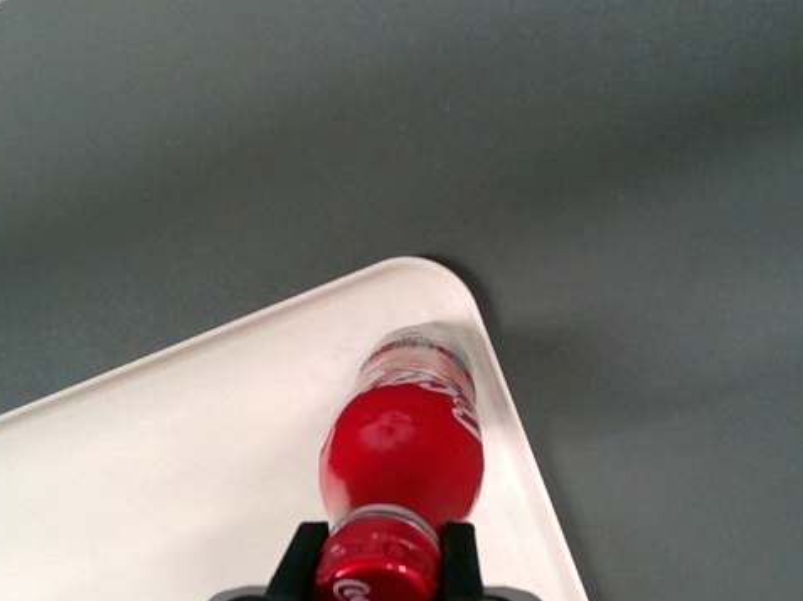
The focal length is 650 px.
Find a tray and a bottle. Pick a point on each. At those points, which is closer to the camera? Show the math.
Tray: pixel (152, 489), depth ~ 33.1 cm
Bottle: pixel (403, 453), depth ~ 17.9 cm
Compare the depths: 17.9 < 33.1
Closer: bottle
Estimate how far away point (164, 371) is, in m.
0.33
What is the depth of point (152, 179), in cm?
31.7
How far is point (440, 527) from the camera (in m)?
0.16
